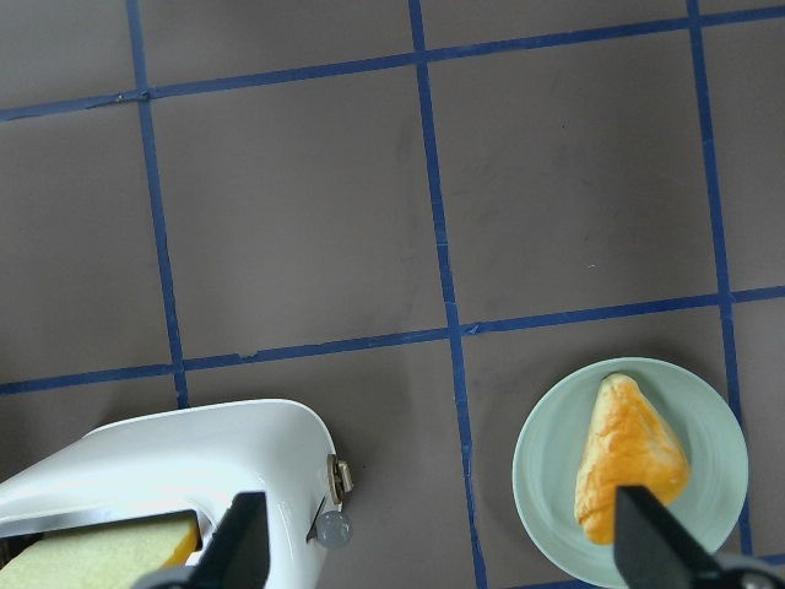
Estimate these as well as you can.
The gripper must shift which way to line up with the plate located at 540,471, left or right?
Right
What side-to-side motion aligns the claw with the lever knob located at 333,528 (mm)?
53 millimeters to the left
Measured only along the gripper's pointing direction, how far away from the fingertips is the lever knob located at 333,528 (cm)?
About 19.6 centimeters
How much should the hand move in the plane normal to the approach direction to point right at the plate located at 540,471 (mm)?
114 millimeters to the right, then 128 millimeters down
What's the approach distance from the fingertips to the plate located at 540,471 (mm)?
About 327 millimeters
